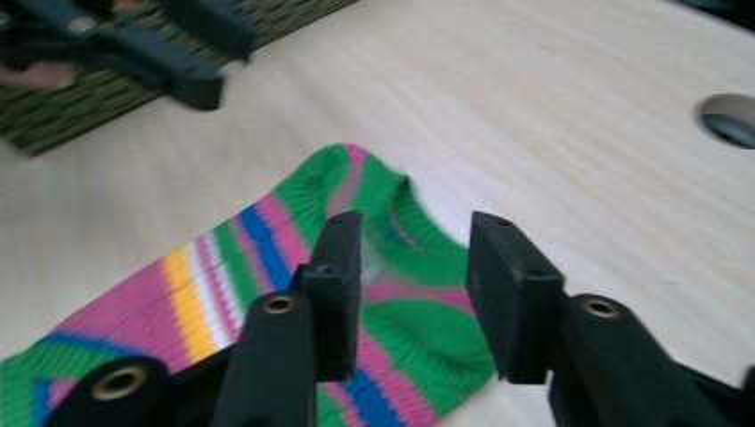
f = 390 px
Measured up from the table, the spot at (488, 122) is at 0.00 meters.
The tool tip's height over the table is 0.10 meters.
